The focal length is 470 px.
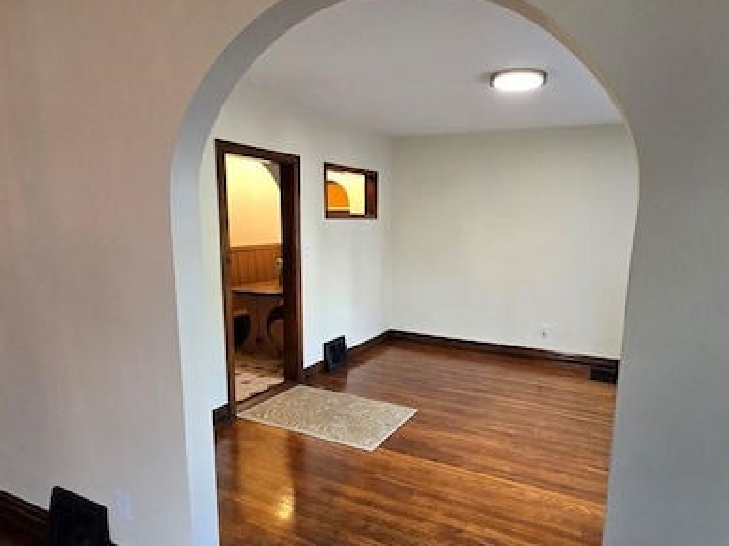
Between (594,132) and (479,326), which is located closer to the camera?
(594,132)

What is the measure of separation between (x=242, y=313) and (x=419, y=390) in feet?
6.90

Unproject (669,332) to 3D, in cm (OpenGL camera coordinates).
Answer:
(63, -12, -89)

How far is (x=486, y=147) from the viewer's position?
4.97m

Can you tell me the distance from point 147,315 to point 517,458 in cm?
228

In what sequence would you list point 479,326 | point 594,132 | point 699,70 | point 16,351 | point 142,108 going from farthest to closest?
point 479,326 → point 594,132 → point 16,351 → point 142,108 → point 699,70

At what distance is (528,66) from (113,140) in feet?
7.44

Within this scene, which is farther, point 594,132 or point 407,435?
point 594,132

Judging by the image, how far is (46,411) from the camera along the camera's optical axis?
208 centimetres

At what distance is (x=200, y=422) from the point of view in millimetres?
1760

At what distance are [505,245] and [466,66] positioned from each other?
2517mm

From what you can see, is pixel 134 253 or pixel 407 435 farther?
pixel 407 435

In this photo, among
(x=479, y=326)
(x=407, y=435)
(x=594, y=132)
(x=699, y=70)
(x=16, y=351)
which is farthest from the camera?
(x=479, y=326)

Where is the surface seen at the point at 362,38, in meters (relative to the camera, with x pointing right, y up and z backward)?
(0.01, 1.19, -2.50)

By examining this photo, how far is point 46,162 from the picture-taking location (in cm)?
187

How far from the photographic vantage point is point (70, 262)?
1.87 meters

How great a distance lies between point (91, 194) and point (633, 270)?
1753 millimetres

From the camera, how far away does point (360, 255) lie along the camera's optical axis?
16.7 feet

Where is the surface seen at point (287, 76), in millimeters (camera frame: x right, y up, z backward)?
(-484, 1289, -3283)

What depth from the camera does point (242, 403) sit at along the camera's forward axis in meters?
3.76

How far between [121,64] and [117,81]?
2.1 inches

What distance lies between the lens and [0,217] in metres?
2.06

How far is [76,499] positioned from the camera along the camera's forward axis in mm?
2032
